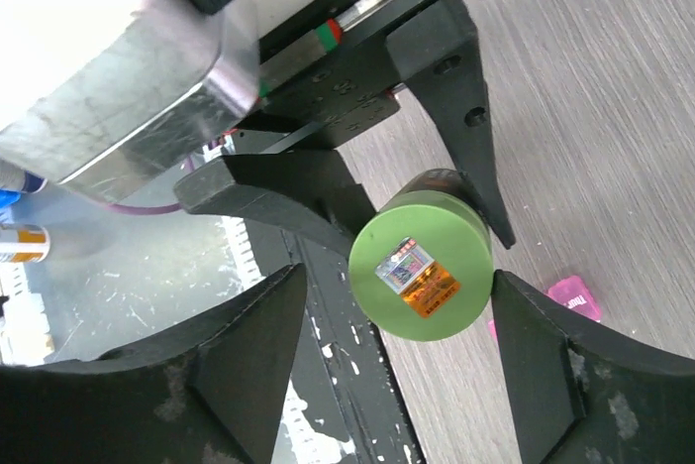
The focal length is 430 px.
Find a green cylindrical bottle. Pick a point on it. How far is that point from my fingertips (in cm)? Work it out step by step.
Where the fingertips would meet: at (394, 276), depth: about 14.9 cm
Green cylindrical bottle: at (420, 260), depth: about 14.5 cm
Ahead = object depth - fingertip depth = 14.5 - 14.9 = -0.4 cm
Right of the fingertips: about 0.9 cm
Down from the fingertips: about -0.6 cm
Total distance = sqrt(ahead^2 + right^2 + down^2) = sqrt((-0.4)^2 + 0.9^2 + (-0.6)^2) = 1.2 cm
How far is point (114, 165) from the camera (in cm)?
7.3
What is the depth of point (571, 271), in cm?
37.0
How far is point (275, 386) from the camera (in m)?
0.118
